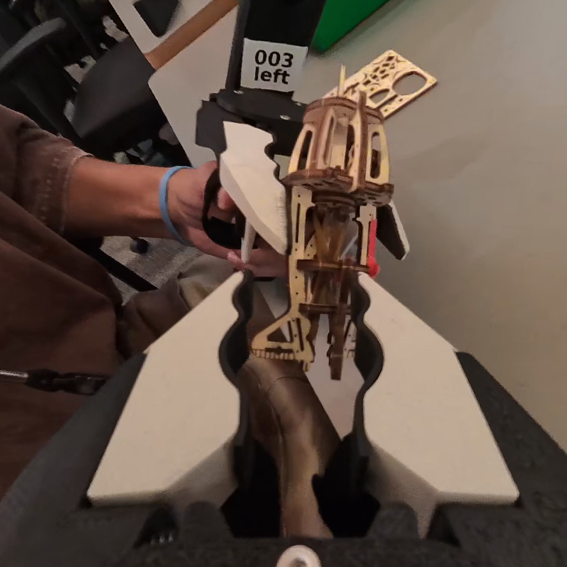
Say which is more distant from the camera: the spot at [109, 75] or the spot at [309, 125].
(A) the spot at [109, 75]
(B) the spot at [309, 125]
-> (A)
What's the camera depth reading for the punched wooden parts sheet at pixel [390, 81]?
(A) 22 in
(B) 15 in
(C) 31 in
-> (B)
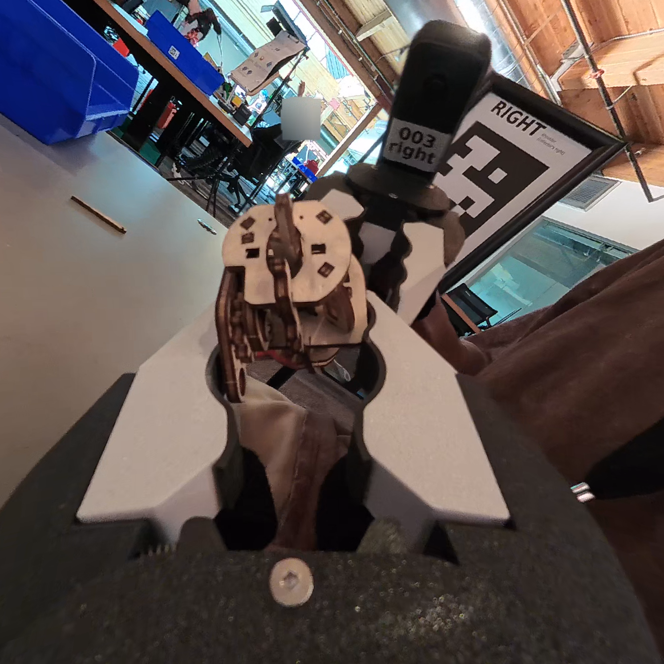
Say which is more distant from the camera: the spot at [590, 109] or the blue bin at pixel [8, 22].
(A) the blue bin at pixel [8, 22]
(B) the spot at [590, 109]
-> (B)
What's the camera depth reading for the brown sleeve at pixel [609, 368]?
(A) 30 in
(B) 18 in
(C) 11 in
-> (C)
